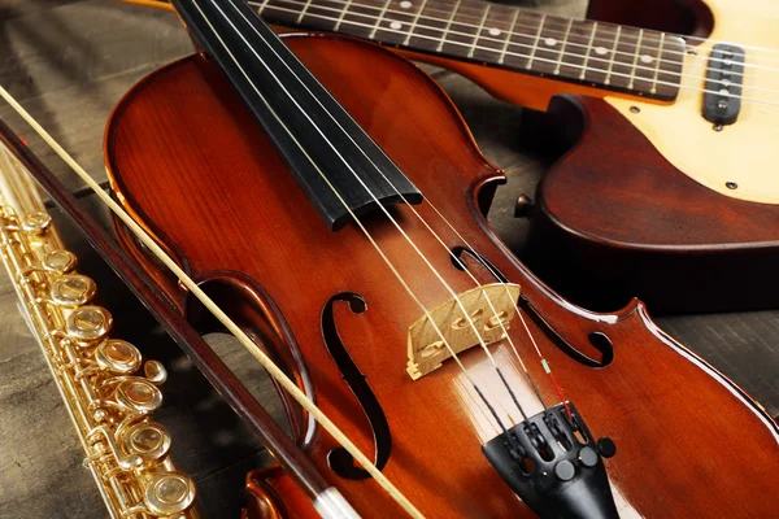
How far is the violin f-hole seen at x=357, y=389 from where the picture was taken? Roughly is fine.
41 cm.
